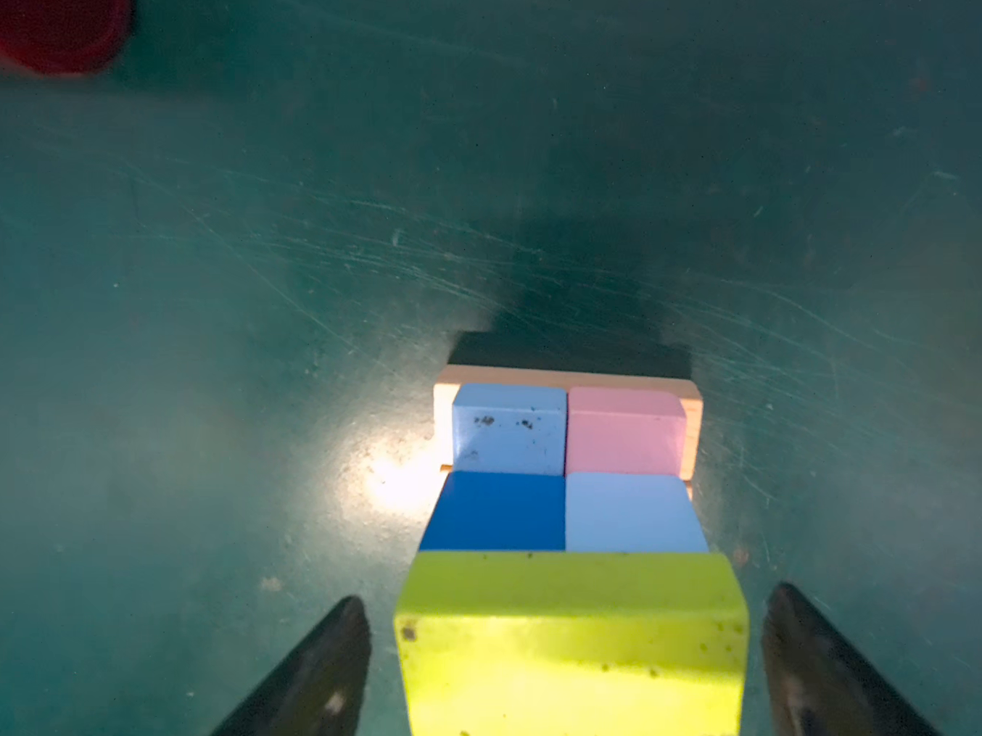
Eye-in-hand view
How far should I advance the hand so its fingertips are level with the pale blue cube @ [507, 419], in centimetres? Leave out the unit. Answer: 3.8
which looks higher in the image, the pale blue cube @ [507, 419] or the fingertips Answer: the pale blue cube @ [507, 419]
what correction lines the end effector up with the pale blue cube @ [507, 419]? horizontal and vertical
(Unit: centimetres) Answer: 1.0 left and 1.6 up
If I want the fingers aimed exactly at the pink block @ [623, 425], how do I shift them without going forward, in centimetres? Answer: 1.9 right and 1.5 up
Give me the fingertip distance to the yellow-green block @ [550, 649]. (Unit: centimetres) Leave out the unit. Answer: 1.1
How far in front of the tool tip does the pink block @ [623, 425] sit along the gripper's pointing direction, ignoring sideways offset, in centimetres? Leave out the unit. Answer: 3.7
